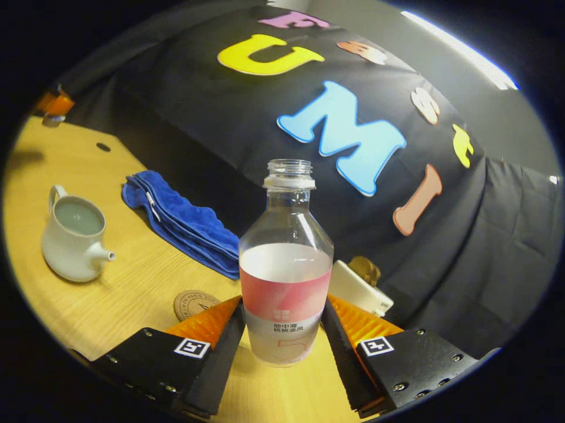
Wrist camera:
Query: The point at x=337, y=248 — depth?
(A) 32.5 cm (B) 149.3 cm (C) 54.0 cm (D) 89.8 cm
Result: C
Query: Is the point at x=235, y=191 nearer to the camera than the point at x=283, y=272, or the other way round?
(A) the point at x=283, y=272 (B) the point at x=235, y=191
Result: A
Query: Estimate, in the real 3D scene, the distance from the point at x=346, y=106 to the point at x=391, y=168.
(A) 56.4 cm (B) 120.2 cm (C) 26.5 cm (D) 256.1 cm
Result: C
